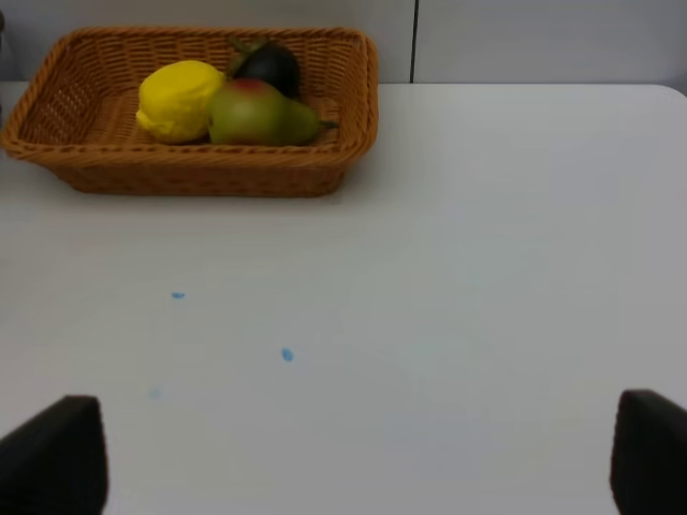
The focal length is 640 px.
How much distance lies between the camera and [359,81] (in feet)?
1.874

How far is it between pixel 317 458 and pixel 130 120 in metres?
0.390

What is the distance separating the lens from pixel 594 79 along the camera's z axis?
664 mm

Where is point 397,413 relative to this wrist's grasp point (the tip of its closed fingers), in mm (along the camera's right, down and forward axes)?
(30, 64, 288)

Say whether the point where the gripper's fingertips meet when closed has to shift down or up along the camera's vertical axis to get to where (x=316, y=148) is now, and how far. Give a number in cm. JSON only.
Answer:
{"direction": "up", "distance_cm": 11.8}

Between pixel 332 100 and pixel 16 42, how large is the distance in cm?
32.2

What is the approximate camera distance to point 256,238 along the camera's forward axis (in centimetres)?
52.0

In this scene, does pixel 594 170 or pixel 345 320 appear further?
pixel 594 170

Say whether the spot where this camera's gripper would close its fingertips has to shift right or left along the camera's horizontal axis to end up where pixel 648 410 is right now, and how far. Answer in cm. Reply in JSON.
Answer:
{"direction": "right", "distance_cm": 4.6}

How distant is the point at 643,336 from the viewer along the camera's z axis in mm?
444

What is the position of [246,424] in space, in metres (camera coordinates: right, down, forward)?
(-0.060, 0.101, 0.405)

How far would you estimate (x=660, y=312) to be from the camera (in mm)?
457

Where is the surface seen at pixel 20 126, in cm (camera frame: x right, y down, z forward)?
(-25.4, -10.8, 51.6)

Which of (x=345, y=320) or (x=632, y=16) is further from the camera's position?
(x=632, y=16)

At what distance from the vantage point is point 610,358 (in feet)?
1.416

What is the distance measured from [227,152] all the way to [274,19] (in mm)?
204

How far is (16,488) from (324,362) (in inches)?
13.87

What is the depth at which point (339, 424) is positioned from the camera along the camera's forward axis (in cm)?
40.3

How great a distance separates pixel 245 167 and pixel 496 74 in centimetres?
30.9

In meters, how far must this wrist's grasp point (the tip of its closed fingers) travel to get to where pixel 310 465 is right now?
0.282

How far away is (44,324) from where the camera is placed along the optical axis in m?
0.465

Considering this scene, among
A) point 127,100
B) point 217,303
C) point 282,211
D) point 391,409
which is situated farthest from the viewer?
point 127,100

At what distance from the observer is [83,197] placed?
0.559 m

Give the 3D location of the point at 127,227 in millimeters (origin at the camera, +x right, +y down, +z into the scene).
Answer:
(-176, -28, 532)

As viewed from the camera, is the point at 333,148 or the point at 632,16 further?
the point at 632,16

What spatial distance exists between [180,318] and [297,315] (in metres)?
0.084

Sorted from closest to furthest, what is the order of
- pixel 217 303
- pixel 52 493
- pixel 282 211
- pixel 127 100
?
pixel 52 493, pixel 217 303, pixel 282 211, pixel 127 100
